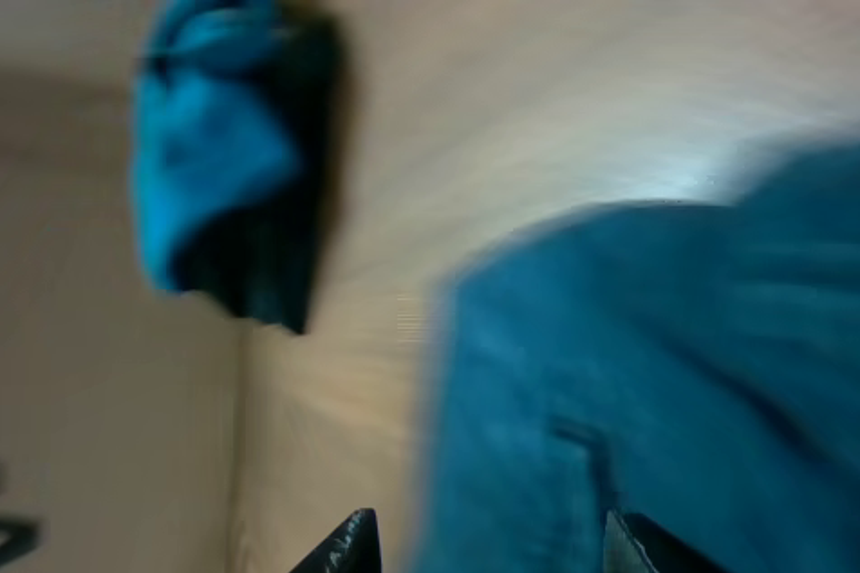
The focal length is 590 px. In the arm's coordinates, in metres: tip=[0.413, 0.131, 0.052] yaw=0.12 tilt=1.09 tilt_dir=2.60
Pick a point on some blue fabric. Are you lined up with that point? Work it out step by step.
Blue fabric: at (808, 349)
Going straight down, the gripper lands at: (747, 507)
Error right in the image ≈ 0.017 m
Error up in the image ≈ 0.033 m
Image right, in the arm's axes = (cos(yaw), sin(yaw)) = (cos(0.12), sin(0.12)) = (0.993, 0.120)
Image up, in the arm's axes = (-sin(yaw), cos(yaw)) = (-0.120, 0.993)
Move = error right * image right + error up * image up = 0.017 * (0.993, 0.120) + 0.033 * (-0.120, 0.993) = (0.013, 0.035) m
Goal = tip + move = (0.413, 0.131) + (0.013, 0.035) = (0.426, 0.166) m
Length of the move = sqrt(0.013^2 + 0.035^2) = 0.037 m
Lined up (within 0.02 m)? 0.037 >= 0.02, so no
